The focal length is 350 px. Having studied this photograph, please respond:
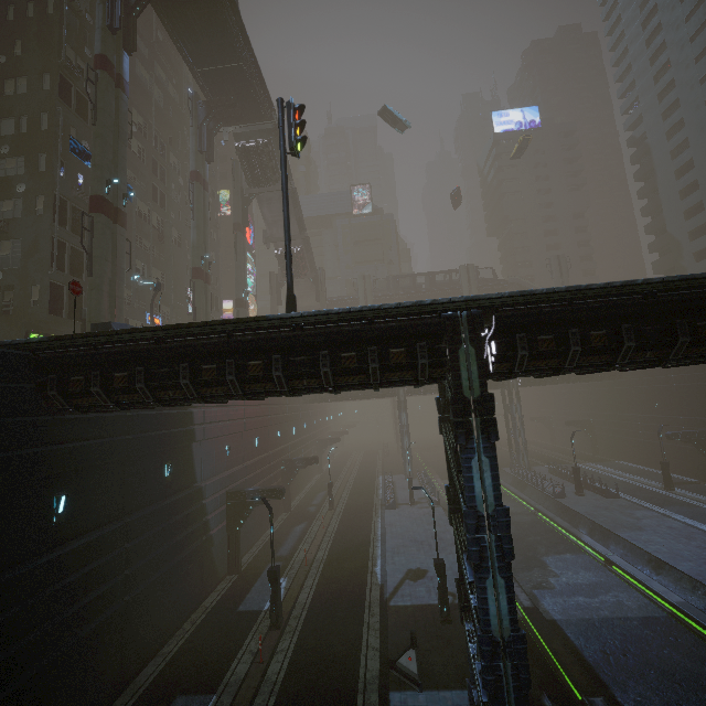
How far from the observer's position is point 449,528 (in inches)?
1028

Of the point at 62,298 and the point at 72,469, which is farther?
the point at 62,298

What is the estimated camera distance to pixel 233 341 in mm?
9844

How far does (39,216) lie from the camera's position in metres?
22.4

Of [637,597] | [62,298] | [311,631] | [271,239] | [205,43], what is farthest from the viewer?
[271,239]

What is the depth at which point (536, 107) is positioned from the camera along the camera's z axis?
244 feet

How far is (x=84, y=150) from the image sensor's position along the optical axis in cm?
2041

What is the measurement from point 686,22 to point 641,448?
180ft

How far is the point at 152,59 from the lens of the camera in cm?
3816

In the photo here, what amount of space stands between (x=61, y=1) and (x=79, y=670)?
39.1 m

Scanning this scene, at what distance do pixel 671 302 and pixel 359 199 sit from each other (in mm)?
76171

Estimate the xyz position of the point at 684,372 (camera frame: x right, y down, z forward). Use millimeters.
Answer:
(31781, 1851, 33844)

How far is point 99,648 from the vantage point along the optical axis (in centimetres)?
1216

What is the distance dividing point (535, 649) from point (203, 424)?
1898cm

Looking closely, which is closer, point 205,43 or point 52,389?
point 52,389

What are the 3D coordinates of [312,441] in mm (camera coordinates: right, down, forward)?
(-5646, 12452, 49500)

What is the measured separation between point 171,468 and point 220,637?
302 inches

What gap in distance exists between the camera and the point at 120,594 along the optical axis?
13008 mm

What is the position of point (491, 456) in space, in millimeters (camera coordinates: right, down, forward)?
(3717, 2769, 9477)

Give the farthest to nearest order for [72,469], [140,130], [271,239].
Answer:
[271,239] > [140,130] > [72,469]

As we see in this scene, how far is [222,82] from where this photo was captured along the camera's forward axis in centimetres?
3077

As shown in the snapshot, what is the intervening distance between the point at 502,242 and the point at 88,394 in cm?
8209

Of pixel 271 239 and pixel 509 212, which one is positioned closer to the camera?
pixel 271 239
